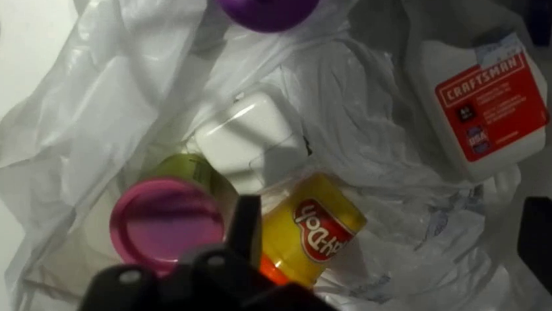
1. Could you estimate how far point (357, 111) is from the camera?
Roughly 258mm
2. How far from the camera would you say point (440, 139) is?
Roughly 250mm
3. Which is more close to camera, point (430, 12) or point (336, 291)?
Point (430, 12)
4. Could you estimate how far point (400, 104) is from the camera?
Roughly 254mm
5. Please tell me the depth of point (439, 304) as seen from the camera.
Roughly 282mm
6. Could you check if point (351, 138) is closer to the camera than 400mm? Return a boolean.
True
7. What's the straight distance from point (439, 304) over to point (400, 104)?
Roughly 121mm
